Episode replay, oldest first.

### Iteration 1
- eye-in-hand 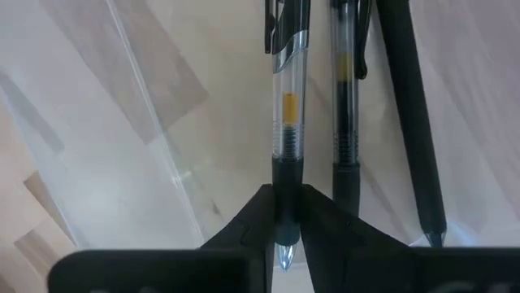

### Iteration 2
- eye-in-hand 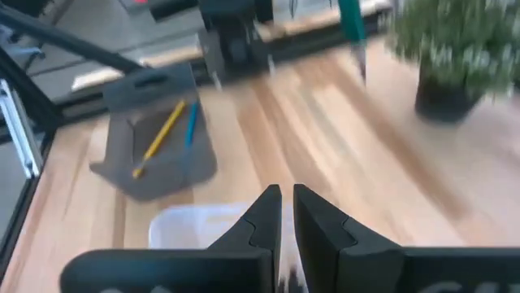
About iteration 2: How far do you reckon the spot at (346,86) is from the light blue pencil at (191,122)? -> 268 mm
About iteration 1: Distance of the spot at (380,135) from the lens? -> 112 mm
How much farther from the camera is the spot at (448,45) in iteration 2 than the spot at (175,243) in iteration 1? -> 101 mm
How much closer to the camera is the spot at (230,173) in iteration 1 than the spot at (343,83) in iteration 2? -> 322 mm
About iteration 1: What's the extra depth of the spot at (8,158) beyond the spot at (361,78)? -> 50 mm
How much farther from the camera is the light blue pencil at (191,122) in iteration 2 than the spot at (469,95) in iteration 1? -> 330 mm
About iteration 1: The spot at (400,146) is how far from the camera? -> 112 mm
